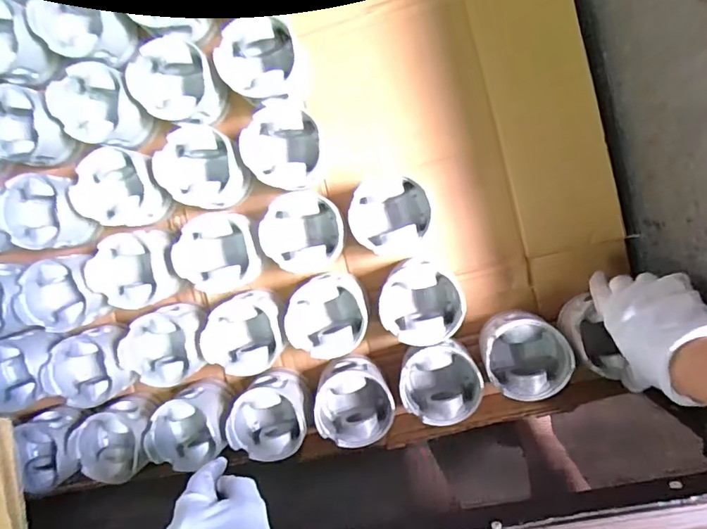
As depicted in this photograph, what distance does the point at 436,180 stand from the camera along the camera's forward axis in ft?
2.025

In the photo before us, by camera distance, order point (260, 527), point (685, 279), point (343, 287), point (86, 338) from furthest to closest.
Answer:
1. point (86, 338)
2. point (343, 287)
3. point (685, 279)
4. point (260, 527)

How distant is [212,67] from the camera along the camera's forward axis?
1.832 feet

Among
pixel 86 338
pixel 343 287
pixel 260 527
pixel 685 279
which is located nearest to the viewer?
pixel 260 527

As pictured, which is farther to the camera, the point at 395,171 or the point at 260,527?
the point at 395,171

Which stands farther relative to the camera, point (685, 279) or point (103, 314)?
point (103, 314)

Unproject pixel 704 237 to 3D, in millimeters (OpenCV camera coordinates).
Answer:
(322, -25, 451)

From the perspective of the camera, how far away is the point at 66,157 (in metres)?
0.652

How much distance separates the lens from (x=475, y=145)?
0.608m

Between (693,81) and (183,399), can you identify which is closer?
(693,81)

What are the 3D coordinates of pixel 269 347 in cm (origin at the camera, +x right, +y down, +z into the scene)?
(-10.0, 9.9, 58.6)

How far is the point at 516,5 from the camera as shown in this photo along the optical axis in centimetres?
60.0

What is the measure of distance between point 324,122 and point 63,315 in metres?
0.417

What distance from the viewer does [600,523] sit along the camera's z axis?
0.376 m

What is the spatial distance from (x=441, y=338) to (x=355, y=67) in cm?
35.5

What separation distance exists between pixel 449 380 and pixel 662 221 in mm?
297

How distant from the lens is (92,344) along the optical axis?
0.625m

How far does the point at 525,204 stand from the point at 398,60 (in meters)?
0.240

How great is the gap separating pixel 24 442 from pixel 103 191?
35.1 centimetres

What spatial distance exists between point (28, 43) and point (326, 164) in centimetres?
38.8

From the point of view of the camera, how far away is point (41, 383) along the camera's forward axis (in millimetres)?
615

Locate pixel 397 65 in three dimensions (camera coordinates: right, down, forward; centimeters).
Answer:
(5.5, -25.1, 61.9)

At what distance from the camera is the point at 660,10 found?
43.5cm
